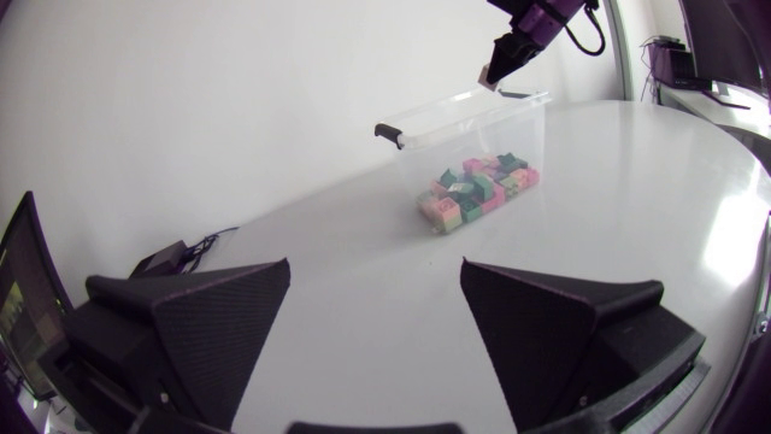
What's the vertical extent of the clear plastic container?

It's 17.9 cm tall.

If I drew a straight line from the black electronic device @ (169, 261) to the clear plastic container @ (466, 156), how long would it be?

Estimated: 77.8 cm.

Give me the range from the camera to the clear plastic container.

The camera is 37.1 cm from the clear plastic container.

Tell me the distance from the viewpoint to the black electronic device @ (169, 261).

The depth is 59.4 cm.

